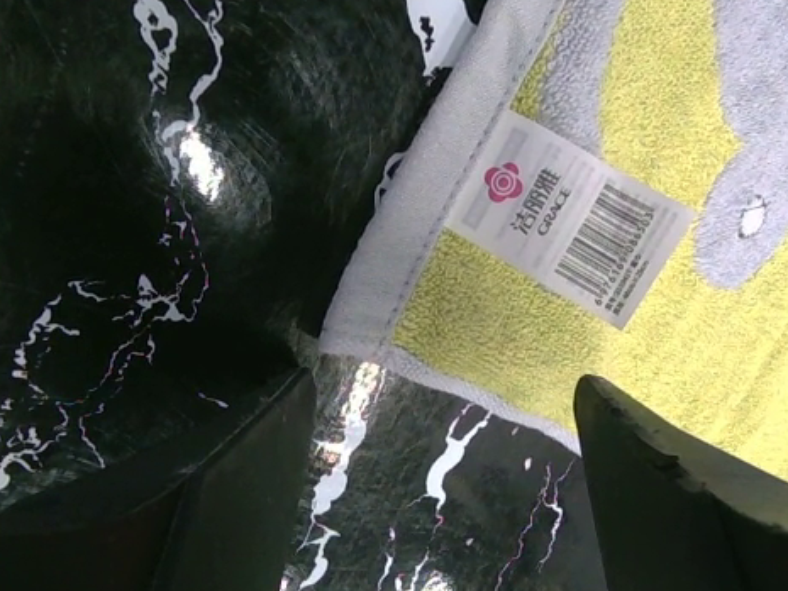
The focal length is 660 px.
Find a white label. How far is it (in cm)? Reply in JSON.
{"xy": [553, 210], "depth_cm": 14.8}
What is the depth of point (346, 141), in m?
0.137
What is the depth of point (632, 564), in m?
0.107
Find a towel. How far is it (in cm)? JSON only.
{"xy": [775, 58], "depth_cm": 18.8}
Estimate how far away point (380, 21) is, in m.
0.131
